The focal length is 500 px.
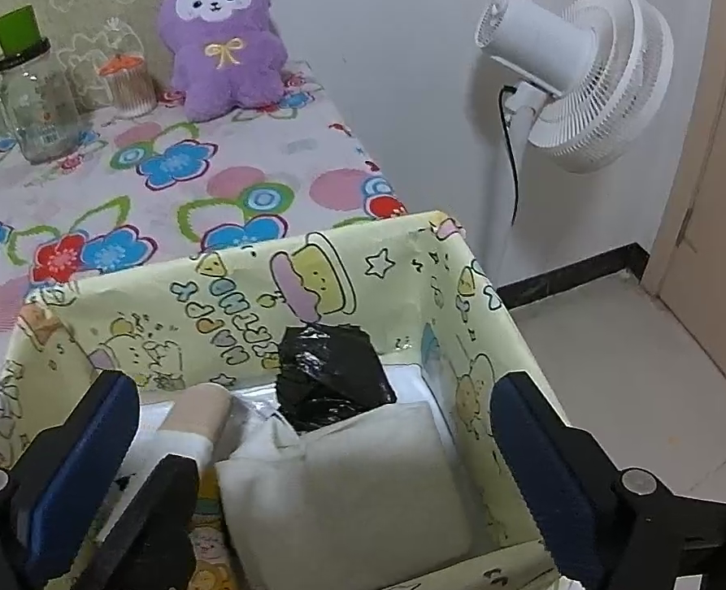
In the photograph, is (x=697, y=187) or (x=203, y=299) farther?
(x=697, y=187)

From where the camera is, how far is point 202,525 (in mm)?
183

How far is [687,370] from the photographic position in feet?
3.54

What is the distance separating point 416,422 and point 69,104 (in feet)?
1.78

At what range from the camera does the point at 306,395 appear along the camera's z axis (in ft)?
0.68

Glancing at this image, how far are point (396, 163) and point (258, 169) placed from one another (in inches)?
17.22

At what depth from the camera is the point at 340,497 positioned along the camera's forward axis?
176mm

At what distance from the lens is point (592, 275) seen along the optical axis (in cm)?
127.5

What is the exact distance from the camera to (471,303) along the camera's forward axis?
0.19 metres

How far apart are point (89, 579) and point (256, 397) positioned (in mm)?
187

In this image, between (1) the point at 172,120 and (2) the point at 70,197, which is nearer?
(2) the point at 70,197

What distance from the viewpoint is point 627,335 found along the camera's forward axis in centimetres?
118.0

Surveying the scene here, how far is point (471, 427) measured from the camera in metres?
0.20

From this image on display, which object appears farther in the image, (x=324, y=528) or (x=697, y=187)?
(x=697, y=187)

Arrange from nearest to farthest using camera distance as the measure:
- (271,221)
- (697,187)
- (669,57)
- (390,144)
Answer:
1. (271,221)
2. (669,57)
3. (390,144)
4. (697,187)

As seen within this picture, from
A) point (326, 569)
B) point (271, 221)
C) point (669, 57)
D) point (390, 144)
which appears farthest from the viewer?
point (390, 144)

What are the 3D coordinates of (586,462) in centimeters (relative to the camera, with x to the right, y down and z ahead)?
(4.2, 3.2, 8.4)

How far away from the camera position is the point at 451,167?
0.88 m

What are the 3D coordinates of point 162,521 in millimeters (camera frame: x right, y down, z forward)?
(-40, 48, 91)

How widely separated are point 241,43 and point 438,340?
0.44 m

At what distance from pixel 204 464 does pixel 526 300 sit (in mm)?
1167

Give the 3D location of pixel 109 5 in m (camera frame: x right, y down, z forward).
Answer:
(-0.329, -0.378, 0.516)

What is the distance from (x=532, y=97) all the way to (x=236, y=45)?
1.332ft
